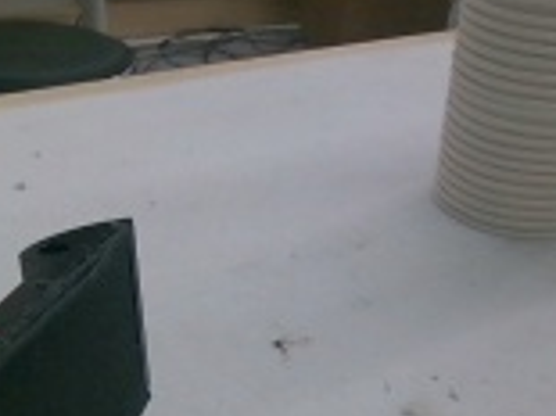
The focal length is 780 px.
the point at (443, 84) farther than the point at (464, 414) by	28.6 cm
the point at (425, 163) range from camera	39.7 cm
depth at the point at (353, 220)	33.8 cm
the point at (130, 30)-the point at (371, 224) closer to camera	The point at (371, 224)
distance from the point at (371, 224) to the point at (130, 30)	253.7 cm
depth at the point at (518, 37)	29.7 cm
